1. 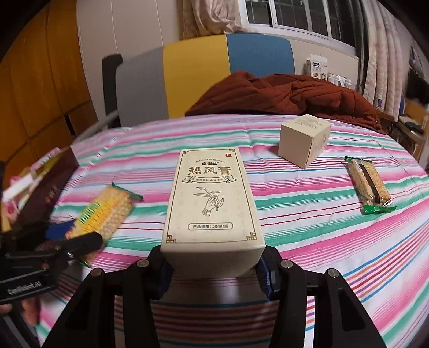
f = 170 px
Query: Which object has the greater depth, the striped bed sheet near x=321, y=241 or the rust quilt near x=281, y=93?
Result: the rust quilt
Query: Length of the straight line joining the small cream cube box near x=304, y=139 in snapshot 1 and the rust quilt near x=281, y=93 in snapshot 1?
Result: 22.0 cm
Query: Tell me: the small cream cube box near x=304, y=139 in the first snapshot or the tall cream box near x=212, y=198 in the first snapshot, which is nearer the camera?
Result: the tall cream box
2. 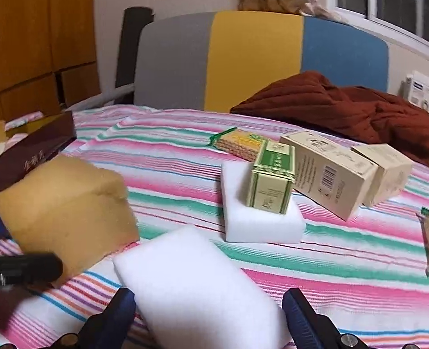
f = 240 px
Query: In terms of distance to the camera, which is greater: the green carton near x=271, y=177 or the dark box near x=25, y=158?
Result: the dark box
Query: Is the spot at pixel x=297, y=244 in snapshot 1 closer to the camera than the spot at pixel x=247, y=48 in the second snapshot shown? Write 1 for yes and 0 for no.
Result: 1
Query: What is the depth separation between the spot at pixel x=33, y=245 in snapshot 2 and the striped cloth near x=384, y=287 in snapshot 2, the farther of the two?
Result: 2.3 cm
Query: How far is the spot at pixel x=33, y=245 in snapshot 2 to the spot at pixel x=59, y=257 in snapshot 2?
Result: 1.8 cm
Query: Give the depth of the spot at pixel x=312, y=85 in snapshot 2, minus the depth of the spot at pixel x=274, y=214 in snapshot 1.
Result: 26.0 cm
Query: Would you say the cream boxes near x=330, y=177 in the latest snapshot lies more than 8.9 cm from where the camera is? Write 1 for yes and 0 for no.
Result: 1
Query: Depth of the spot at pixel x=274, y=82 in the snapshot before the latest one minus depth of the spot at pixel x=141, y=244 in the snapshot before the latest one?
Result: 28.2 cm
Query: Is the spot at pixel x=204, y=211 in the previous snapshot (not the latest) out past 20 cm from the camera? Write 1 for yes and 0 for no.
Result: 0
